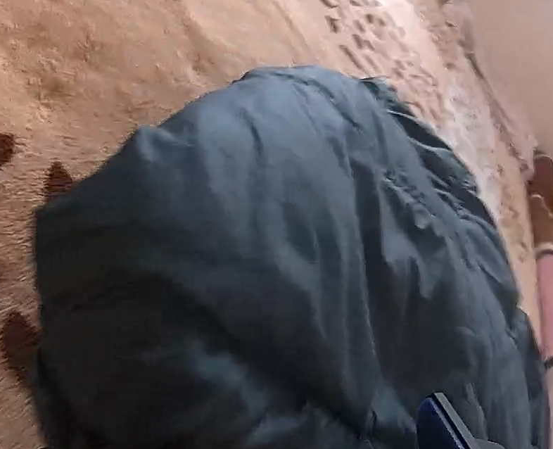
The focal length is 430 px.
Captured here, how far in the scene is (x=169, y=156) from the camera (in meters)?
0.102

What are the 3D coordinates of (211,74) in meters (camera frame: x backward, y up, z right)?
(-0.217, 0.081, -0.034)

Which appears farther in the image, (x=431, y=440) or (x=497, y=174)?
(x=497, y=174)

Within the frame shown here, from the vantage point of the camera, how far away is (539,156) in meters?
1.527

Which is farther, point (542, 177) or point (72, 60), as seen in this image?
point (542, 177)

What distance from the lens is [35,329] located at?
0.112 metres

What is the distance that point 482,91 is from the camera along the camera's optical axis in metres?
1.260

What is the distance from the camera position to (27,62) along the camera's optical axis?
140 millimetres

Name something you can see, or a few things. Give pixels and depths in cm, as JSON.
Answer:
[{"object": "jacket", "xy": [274, 293], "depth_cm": 9.9}]

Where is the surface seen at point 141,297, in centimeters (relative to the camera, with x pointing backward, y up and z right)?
(-9.1, -1.5, -3.0)

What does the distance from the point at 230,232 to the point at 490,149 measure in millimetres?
970

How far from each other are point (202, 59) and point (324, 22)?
20.1cm

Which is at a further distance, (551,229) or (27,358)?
(551,229)

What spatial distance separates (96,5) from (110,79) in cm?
4.7

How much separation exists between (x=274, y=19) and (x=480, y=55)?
138.0 cm

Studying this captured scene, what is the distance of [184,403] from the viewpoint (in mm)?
85

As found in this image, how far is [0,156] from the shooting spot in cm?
12.2

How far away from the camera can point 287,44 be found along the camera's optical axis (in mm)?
291
